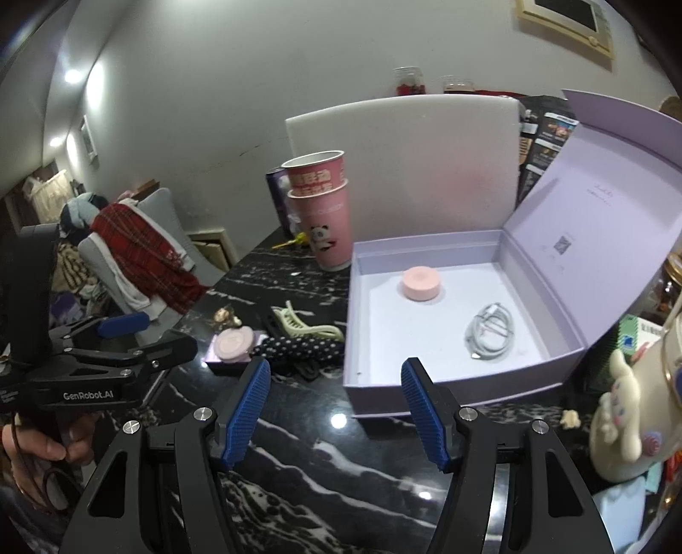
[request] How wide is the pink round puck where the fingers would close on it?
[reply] I'd estimate 51 millimeters.
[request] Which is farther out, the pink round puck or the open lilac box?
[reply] the pink round puck
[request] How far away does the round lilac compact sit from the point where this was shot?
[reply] 294 millimeters or so.
